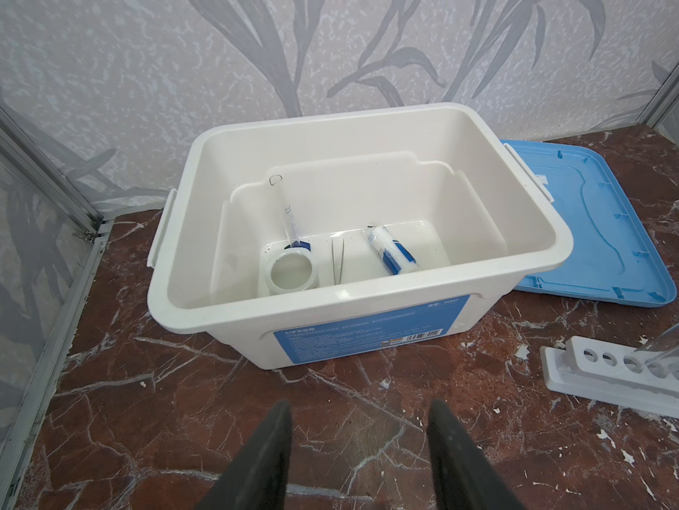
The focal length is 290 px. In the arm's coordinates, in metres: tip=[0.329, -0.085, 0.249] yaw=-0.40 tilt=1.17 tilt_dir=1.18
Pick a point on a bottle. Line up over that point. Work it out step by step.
Bottle: pixel (390, 249)
Spot straight below the gripper: (358, 481)
Gap right in the image ~ 0.045 m
Gap up in the image ~ 0.240 m
Image right, in the arm's axes = (cos(yaw), sin(yaw)) = (cos(-0.40), sin(-0.40)) = (0.921, -0.389)
Image up, in the arm's axes = (-sin(yaw), cos(yaw)) = (0.389, 0.921)
Move = gap right * image right + gap up * image up = 0.045 * (0.921, -0.389) + 0.240 * (0.389, 0.921) = (0.135, 0.204) m
New position = tip + move = (0.329, -0.085) + (0.135, 0.204) = (0.464, 0.119) m
Distance to move = sqrt(0.135**2 + 0.204**2) = 0.245 m
Already lined up (within 0.02 m)? 0.245 >= 0.02, so no
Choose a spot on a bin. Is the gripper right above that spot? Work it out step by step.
Bin: pixel (201, 309)
Spot straight below the gripper: (358, 481)
Gap right in the image ~ -0.106 m
Gap up in the image ~ 0.076 m
Image right, in the arm's axes = (cos(yaw), sin(yaw)) = (cos(-0.40), sin(-0.40)) = (0.921, -0.389)
Image up, in the arm's axes = (-sin(yaw), cos(yaw)) = (0.389, 0.921)
Move = gap right * image right + gap up * image up = -0.106 * (0.921, -0.389) + 0.076 * (0.389, 0.921) = (-0.068, 0.111) m
New position = tip + move = (0.329, -0.085) + (-0.068, 0.111) = (0.261, 0.026) m
Distance to move = sqrt((-0.068)**2 + 0.111**2) = 0.130 m
Lined up (within 0.02 m)? 0.130 >= 0.02, so no
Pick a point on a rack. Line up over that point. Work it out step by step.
Rack: pixel (564, 360)
Spot straight below the gripper: (358, 481)
Gap right in the image ~ 0.230 m
Gap up in the image ~ 0.097 m
Image right, in the arm's axes = (cos(yaw), sin(yaw)) = (cos(-0.40), sin(-0.40)) = (0.921, -0.389)
Image up, in the arm's axes = (-sin(yaw), cos(yaw)) = (0.389, 0.921)
Move = gap right * image right + gap up * image up = 0.230 * (0.921, -0.389) + 0.097 * (0.389, 0.921) = (0.250, 0.000) m
New position = tip + move = (0.329, -0.085) + (0.250, 0.000) = (0.579, -0.085) m
Distance to move = sqrt(0.250**2 + 0.000**2) = 0.250 m
Already lined up (within 0.02 m)? 0.250 >= 0.02, so no
